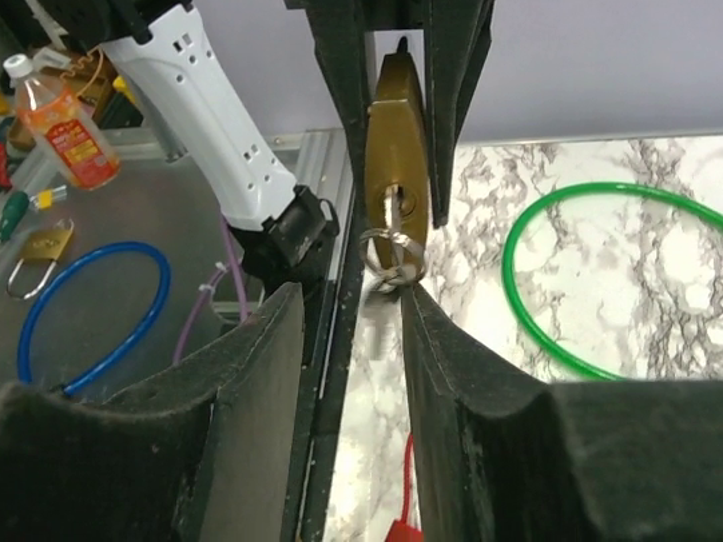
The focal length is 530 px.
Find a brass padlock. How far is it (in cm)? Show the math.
Location: (44, 247)
Edge pixels: (18, 298), (53, 229)
Span in pixels = √((53 - 18)² + (298 - 229)²) = 77 px
Real span ≈ 10.7 cm
Depth = focal length × real span / span in pixels = 530 × 10.7 / 77 = 73.6 cm
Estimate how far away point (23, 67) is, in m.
0.688
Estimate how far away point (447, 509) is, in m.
0.066
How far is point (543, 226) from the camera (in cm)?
62.1
